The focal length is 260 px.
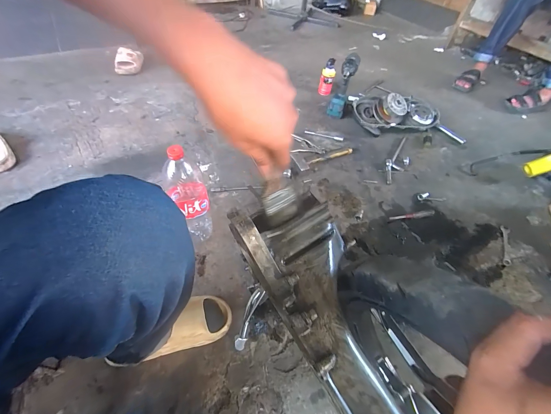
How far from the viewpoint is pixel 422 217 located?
0.864 metres

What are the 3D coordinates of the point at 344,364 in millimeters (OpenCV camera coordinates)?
(75, 172, 282)

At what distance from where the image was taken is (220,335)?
59.5 cm

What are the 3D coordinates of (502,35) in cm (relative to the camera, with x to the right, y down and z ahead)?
(125.8, -95.0, 142.6)

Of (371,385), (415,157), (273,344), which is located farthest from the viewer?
(415,157)

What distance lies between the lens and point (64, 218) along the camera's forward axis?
0.183 meters

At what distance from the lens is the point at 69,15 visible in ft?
4.727

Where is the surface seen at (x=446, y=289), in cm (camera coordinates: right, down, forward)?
(15.0, 7.2, 22.5)

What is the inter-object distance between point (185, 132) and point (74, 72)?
74.0cm

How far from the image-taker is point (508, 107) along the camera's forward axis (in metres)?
1.390

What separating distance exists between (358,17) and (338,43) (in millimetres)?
588

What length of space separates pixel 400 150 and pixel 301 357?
3.007 feet

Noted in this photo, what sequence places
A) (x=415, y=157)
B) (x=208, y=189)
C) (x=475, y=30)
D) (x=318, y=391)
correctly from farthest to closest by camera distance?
(x=475, y=30), (x=415, y=157), (x=208, y=189), (x=318, y=391)

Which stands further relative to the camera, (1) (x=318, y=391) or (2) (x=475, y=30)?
(2) (x=475, y=30)

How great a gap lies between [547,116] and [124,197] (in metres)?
1.979

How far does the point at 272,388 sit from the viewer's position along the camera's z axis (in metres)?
0.550

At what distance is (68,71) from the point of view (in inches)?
50.94

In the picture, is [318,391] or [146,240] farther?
[318,391]

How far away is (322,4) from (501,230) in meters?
2.438

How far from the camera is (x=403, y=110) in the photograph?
43.66 inches

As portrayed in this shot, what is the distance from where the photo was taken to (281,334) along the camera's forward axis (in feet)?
2.035

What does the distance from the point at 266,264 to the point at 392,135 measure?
3.574 ft

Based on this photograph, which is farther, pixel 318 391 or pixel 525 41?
pixel 525 41
